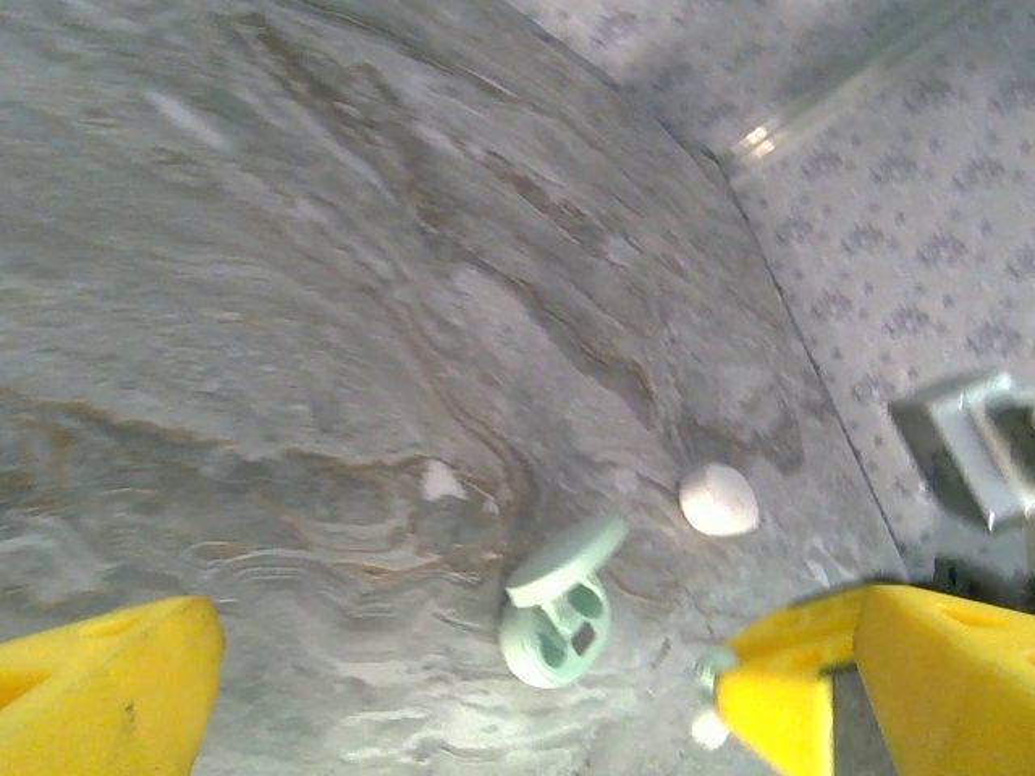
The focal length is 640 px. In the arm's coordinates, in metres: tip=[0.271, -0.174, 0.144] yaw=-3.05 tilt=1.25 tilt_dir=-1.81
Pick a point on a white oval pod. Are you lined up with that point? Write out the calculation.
White oval pod: pixel (720, 500)
Going straight down, the gripper lands at: (199, 738)
Offset right in the picture ≈ 0.249 m
Offset up in the picture ≈ 0.152 m
Picture right, in the arm's axes = (cos(yaw), sin(yaw)) = (cos(-3.05), sin(-3.05)) = (-0.996, -0.091)
Picture up, in the arm's axes = (-sin(yaw), cos(yaw)) = (0.091, -0.996)
Move = offset right × picture right + offset up × picture up = 0.249 × (-0.996, -0.091) + 0.152 × (0.091, -0.996) = (-0.234, -0.174) m
Goal = tip + move = (0.271, -0.174) + (-0.234, -0.174) = (0.037, -0.348) m
Length of the move = √((-0.234)² + (-0.174)²) = 0.292 m
Lined up (within 0.02 m)? 0.292 ≥ 0.02, so no
